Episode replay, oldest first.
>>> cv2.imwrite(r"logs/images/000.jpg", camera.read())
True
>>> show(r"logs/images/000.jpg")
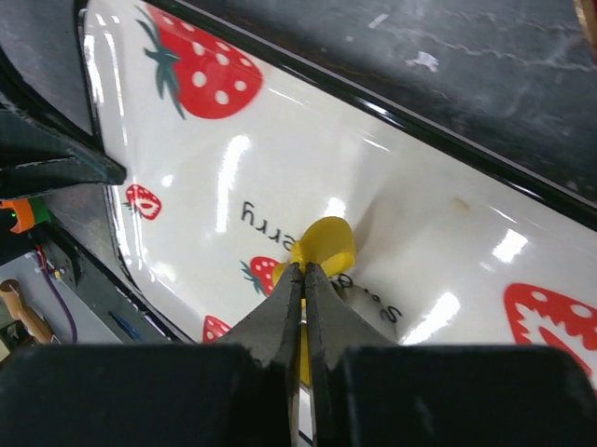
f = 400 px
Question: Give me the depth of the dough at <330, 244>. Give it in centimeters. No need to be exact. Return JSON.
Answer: {"result_cm": 15}

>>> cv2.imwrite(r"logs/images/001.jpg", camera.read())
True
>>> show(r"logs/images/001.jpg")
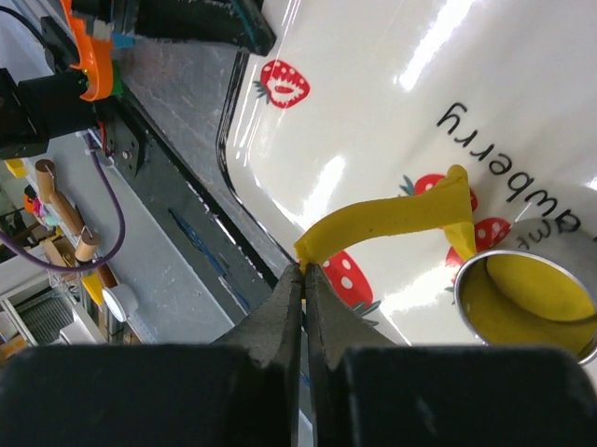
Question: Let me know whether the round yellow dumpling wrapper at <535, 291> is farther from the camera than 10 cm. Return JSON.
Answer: {"result": true}

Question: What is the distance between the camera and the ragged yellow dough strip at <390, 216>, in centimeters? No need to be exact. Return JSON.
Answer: {"result_cm": 16}

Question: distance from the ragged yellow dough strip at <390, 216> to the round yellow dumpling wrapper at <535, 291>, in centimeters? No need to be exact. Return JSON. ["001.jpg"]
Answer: {"result_cm": 10}

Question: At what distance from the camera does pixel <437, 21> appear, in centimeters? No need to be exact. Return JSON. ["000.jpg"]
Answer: {"result_cm": 13}

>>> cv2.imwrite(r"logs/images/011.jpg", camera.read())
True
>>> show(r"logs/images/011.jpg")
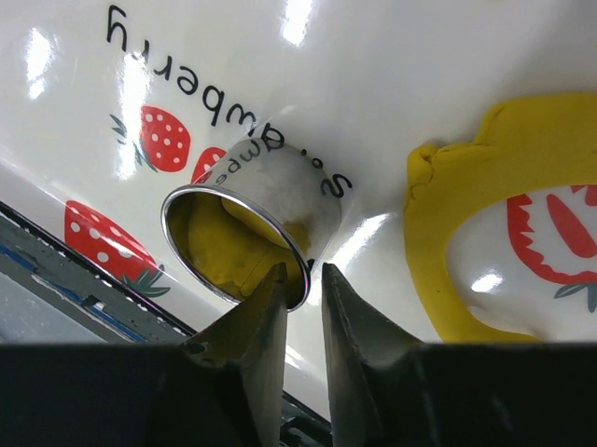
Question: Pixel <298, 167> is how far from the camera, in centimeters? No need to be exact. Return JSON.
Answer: {"result_cm": 14}

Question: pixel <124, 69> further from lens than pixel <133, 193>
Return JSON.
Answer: {"result": false}

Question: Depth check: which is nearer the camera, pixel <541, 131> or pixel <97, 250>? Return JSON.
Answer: {"result": "pixel <541, 131>"}

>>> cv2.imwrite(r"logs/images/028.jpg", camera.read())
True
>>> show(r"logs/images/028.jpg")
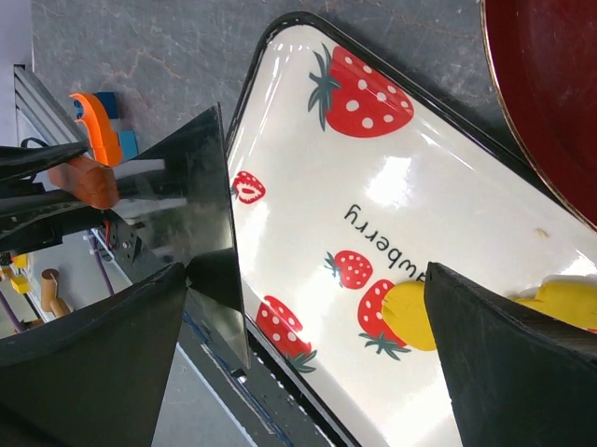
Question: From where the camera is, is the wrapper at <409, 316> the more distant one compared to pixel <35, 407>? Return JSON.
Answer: {"result": true}

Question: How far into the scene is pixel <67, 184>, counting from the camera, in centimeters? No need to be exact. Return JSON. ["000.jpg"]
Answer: {"result_cm": 28}

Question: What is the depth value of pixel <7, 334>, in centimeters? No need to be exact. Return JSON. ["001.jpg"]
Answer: {"result_cm": 326}

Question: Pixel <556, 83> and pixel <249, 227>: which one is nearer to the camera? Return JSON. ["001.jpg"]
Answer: {"result": "pixel <556, 83>"}

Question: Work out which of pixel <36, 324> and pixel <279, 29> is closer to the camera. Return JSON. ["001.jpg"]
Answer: {"result": "pixel <279, 29>"}

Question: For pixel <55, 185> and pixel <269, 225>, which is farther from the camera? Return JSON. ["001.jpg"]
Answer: {"result": "pixel <55, 185>"}

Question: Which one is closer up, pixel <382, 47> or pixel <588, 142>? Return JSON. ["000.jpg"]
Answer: {"result": "pixel <588, 142>"}

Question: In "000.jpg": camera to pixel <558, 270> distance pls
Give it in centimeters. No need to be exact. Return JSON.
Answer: {"result_cm": 15}

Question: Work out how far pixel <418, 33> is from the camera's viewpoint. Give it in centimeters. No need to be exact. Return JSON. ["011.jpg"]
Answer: {"result_cm": 11}

